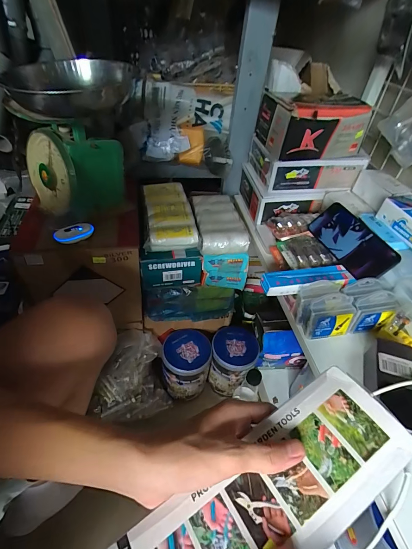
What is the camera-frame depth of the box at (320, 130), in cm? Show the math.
Opposite edges: (255, 125), (366, 130)
Actual size across the view ≈ 23.6 cm
Size in pixels = √((366 − 255)² + (130 − 125)²) = 111 px
Focal length ≈ 290 px
Depth = focal length × actual size / size in pixels = 290 × 23.6 / 111 = 61.7 cm
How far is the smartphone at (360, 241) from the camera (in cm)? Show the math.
Opposite edges: (322, 212), (383, 274)
Actual size across the view ≈ 16.0 cm
Size in pixels = √((383 − 322)² + (274 − 212)²) = 87 px
Depth = focal length × actual size / size in pixels = 290 × 16.0 / 87 = 53.3 cm
